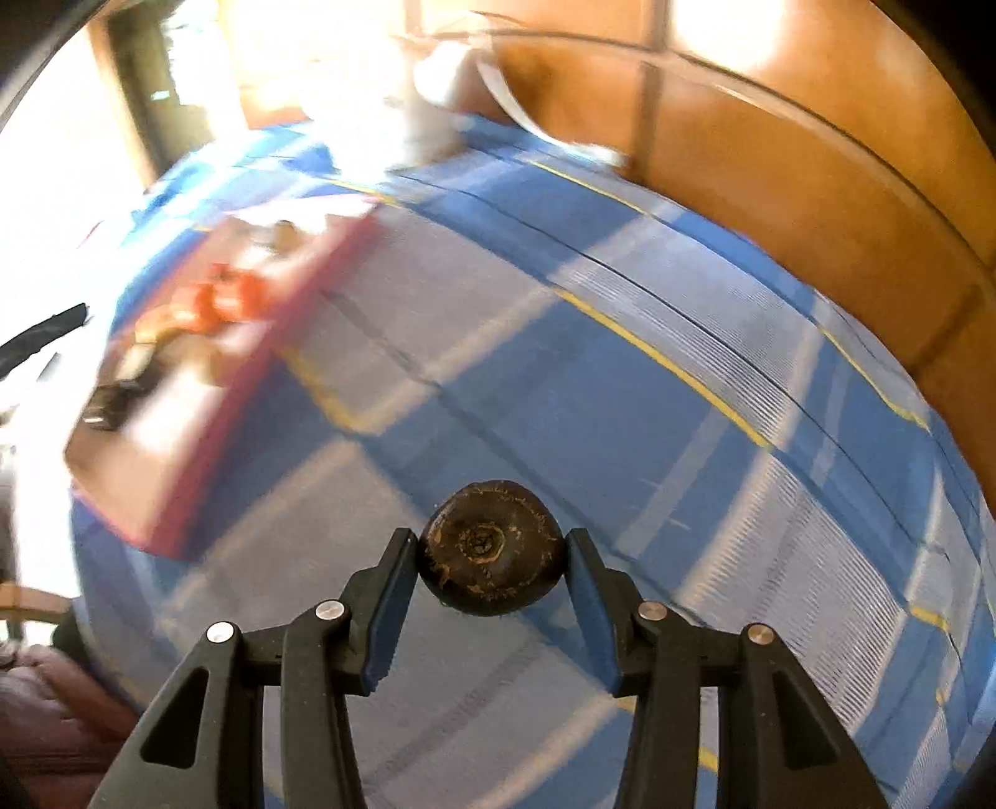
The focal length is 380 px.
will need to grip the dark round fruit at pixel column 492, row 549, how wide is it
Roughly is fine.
Something like 0.04 m.
